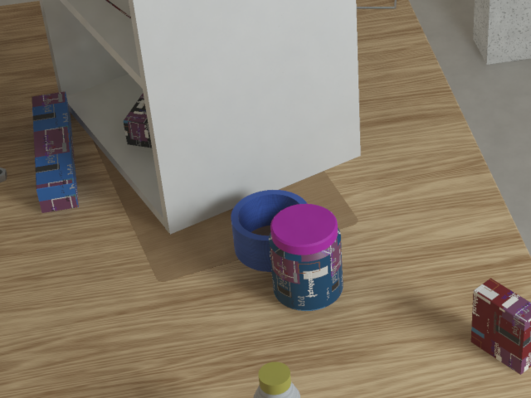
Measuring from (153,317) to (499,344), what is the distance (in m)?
0.383

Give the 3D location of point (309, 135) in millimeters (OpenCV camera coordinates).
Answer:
(54, -78, 1522)

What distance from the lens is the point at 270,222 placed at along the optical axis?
4.884 ft

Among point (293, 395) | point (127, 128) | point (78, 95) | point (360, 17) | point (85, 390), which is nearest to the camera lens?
point (293, 395)

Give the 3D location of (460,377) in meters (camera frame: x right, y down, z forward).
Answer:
(0.203, 0.186, 1.278)

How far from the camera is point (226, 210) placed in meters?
1.518

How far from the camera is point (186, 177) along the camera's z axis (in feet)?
4.780

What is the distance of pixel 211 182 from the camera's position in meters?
1.482

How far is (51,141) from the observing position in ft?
5.233

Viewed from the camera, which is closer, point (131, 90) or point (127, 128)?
point (127, 128)

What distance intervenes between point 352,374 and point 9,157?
23.74 inches

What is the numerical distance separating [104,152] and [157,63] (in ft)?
1.012

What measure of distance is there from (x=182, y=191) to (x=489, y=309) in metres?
0.405

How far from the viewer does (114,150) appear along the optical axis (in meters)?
1.611

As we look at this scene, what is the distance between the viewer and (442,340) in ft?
4.337

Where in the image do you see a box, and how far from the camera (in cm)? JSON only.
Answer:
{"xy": [54, 152], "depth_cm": 157.4}

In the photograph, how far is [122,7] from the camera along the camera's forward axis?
1.482m

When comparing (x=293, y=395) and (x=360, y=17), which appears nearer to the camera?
(x=293, y=395)
